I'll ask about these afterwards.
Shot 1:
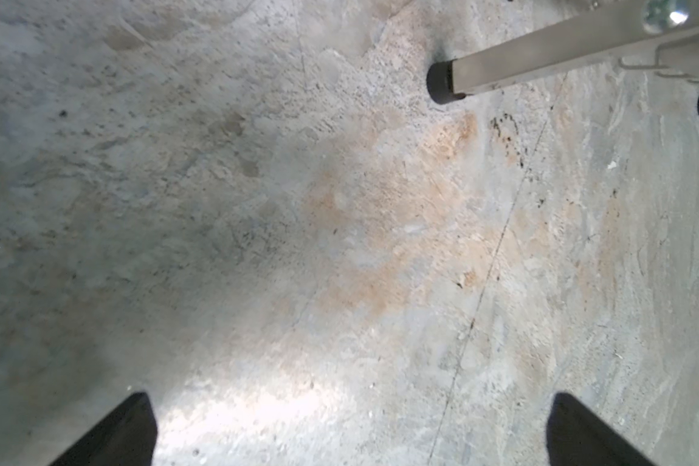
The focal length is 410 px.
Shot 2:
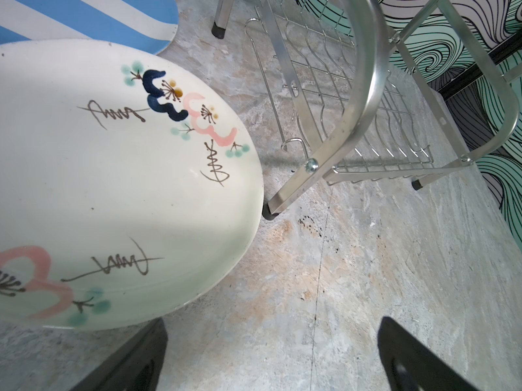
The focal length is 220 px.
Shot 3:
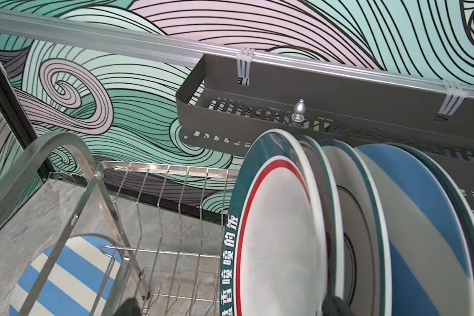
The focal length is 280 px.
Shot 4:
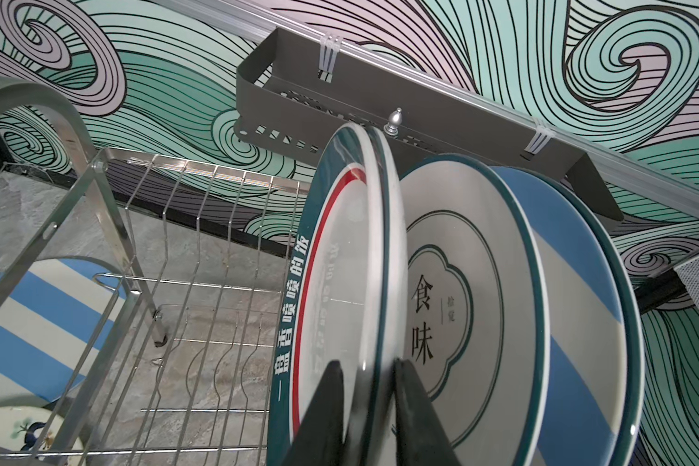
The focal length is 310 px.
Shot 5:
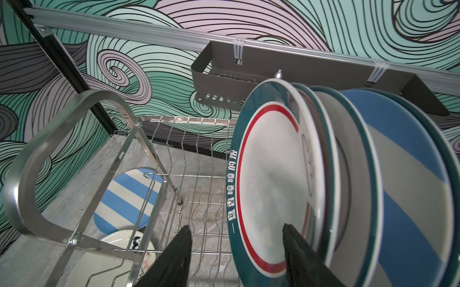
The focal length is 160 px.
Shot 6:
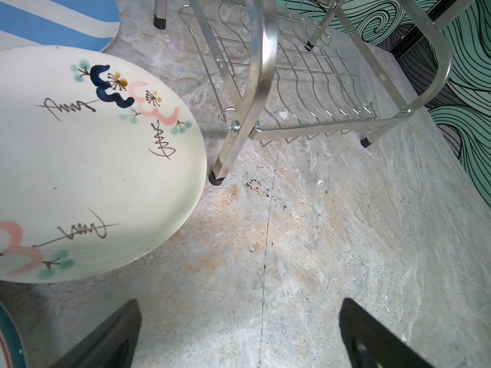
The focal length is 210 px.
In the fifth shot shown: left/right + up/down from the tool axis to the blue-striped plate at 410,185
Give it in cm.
right by 11.0cm, up by 1.8cm

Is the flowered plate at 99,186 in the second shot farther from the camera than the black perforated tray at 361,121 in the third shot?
no

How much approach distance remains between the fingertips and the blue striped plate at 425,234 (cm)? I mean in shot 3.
6.2cm

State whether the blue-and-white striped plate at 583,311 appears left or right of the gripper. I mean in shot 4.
right

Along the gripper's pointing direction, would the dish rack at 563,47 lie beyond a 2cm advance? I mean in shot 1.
yes

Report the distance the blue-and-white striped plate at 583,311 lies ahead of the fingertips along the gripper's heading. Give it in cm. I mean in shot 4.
4.1cm

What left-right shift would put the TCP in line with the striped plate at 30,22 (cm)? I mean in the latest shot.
left by 20.7cm

